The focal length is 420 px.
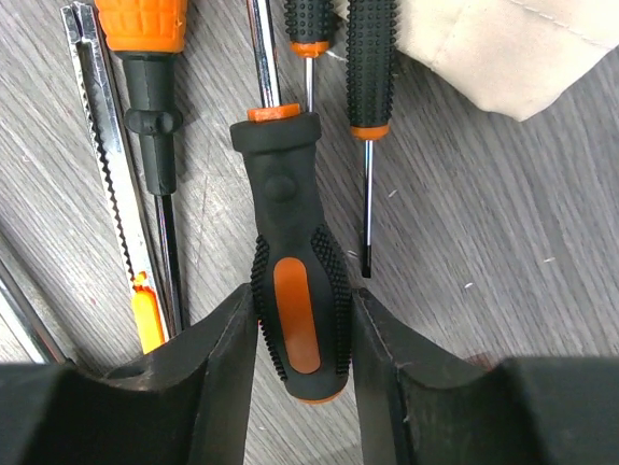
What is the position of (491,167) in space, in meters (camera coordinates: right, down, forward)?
(0.057, -0.021, 0.133)

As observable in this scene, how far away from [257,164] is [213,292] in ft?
0.211

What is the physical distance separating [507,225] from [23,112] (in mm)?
167

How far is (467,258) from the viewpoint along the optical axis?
0.144 metres

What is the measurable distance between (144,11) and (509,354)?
16.1cm

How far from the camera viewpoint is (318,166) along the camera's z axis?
0.139m

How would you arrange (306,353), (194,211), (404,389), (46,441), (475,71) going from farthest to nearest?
1. (194,211)
2. (306,353)
3. (475,71)
4. (404,389)
5. (46,441)

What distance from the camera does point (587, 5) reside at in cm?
9.2

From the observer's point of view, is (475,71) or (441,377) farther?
(475,71)

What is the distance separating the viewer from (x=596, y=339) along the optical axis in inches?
5.87

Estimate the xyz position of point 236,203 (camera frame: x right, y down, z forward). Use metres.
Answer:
(-0.025, -0.010, 0.146)

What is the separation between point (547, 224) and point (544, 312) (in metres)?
0.033

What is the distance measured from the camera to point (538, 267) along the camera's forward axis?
142mm

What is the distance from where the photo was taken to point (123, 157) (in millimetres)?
142

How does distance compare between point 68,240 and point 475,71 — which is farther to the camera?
point 68,240

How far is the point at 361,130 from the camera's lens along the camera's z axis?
0.395 ft

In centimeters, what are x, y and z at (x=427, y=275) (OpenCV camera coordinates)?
(4.1, 1.5, 14.7)

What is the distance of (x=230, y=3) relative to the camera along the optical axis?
0.410 ft

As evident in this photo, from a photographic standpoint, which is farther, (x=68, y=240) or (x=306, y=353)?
(x=68, y=240)

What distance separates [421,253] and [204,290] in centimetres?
8.0

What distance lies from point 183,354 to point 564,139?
4.88 inches

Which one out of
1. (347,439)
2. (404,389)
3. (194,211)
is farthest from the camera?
(347,439)

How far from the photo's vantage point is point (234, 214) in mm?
147
